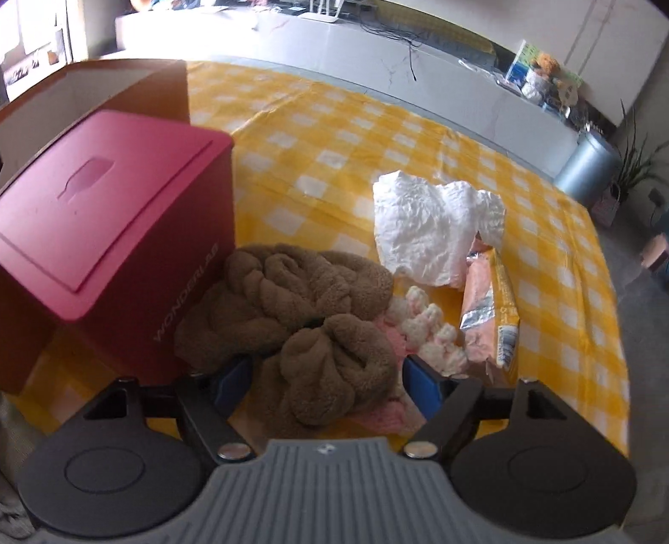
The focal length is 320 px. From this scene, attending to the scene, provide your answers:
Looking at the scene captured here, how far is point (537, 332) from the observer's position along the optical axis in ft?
0.833

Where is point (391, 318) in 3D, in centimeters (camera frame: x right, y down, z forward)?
(3.6, 2.9, 19.7)

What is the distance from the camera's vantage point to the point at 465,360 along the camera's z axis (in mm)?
189

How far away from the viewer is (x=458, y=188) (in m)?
0.281

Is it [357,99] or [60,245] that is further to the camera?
[357,99]

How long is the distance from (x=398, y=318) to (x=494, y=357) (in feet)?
0.215

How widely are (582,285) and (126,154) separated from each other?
455 millimetres

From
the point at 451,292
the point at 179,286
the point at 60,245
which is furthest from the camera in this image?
the point at 451,292

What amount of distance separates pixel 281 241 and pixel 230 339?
0.144 metres

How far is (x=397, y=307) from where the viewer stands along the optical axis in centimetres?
20.0

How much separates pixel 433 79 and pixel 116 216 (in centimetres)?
159.1

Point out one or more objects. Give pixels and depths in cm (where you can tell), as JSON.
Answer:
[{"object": "brown fluffy cloth", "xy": [299, 295]}, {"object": "crumpled white sheet", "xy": [431, 227], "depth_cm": 25.0}, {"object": "pink box", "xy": [100, 218], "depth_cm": 10.1}, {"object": "pink-yellow snack packet", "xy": [490, 312], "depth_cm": 19.6}]

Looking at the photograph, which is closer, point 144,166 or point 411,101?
point 144,166

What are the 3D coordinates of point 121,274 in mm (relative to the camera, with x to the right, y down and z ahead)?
(-75, 0, 95)

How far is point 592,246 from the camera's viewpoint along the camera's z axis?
36.6 centimetres

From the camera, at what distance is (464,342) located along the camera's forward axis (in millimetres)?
199

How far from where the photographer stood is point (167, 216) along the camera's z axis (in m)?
0.112

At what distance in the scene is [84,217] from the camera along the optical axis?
100mm
